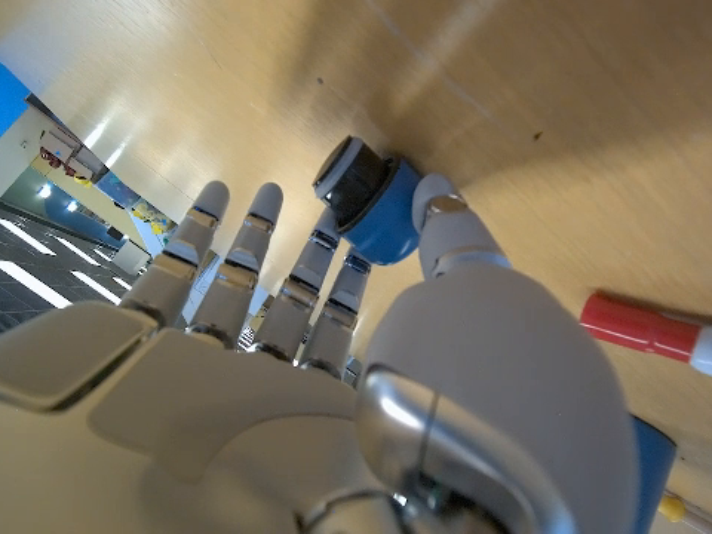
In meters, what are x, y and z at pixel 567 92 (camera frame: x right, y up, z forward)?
(0.055, 0.043, 0.096)

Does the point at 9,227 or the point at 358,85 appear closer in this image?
the point at 358,85

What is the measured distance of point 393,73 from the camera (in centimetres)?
11.9

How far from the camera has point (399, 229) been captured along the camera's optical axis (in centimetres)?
13.5

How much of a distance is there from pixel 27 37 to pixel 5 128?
17.350 ft

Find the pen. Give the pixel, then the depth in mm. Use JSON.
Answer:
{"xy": [687, 340], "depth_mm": 132}

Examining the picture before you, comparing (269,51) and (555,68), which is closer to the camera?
(555,68)

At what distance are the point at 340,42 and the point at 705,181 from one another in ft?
0.368

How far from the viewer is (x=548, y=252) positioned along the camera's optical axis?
15.2cm

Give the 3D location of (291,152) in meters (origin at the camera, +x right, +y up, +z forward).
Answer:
(-0.042, 0.067, 0.205)

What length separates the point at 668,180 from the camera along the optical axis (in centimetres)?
10.1

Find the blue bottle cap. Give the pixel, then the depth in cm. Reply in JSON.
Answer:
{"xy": [371, 200], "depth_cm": 13.1}

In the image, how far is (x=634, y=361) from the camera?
18.6cm

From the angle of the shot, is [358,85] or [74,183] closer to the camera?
[358,85]

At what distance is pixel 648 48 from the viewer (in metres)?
0.080

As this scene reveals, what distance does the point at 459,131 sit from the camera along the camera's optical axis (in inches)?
4.90

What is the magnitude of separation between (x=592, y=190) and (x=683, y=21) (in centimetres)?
4.8

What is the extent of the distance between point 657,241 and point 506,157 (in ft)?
0.171

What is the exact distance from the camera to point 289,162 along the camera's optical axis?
0.715ft
